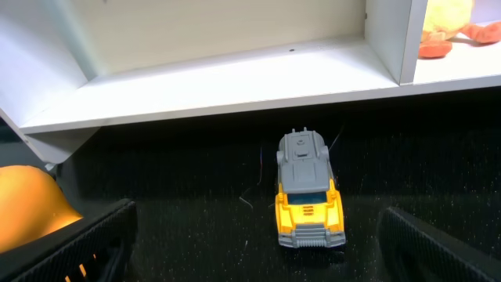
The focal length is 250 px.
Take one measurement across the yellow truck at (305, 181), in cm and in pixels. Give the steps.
Real span ≈ 11.0 cm
Opposite edges: (299, 131), (313, 246)
Apparent span = √((313 - 299)² + (246 - 131)²) = 116 px
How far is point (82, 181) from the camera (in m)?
0.404
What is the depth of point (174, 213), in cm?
30.5
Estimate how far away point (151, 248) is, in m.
0.271
